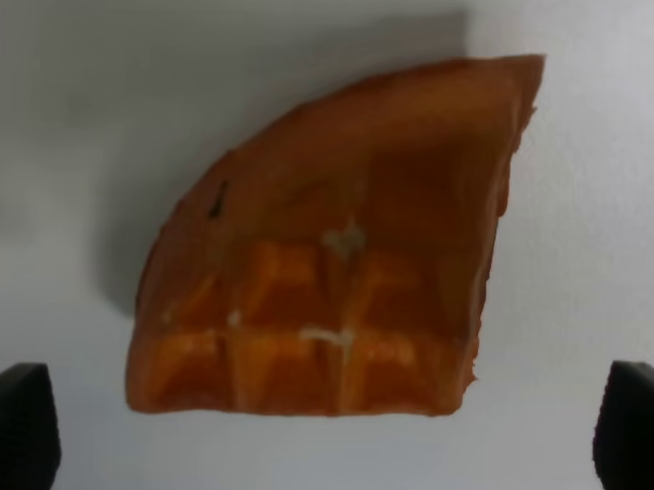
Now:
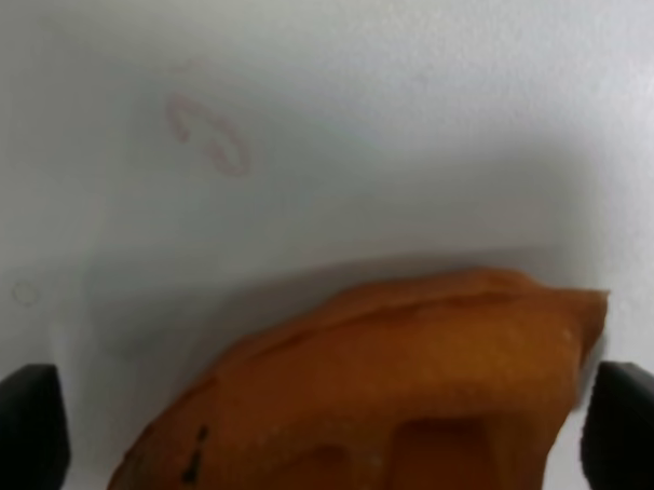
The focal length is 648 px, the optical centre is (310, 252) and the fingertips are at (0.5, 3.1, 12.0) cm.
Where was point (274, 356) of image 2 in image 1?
[282, 127]
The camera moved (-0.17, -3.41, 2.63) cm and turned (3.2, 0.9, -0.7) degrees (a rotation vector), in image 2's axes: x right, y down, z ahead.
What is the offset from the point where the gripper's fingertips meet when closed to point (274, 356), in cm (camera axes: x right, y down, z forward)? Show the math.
Match in image 1: (282, 127)
Lens distortion: small
With the camera's turn undone = (282, 127) rotated by (-3.2, -0.9, 0.7) degrees = (273, 164)
Disparity in y = 164 − 356 = -192 px
Pixels from centre = 164 − 252 = -88 px
Depth = (focal length × move down − pixels from centre × move ahead) ÷ disparity = (648 × (-3.41) − (-88) × 2.63) ÷ (-192) = (-2209.68 − (-231.44)) ÷ (-192) = -1978.24 ÷ (-192) = 10.3 cm
Right of the camera = (x − centre x) × depth ÷ focal length = (274 − 310) × 10.3 ÷ 648 = -0.6 cm
Down from the camera = (y − centre y) × depth ÷ focal length = (356 − 252) × 10.3 ÷ 648 = 1.7 cm
Offset = (right, down, depth) − fingertips = (-0.6, 1.7, 10.3) − (0.5, 3.1, 12.0) = (-1.1, -1.4, -1.7) cm
Would the fingertips close on that exact spot? no
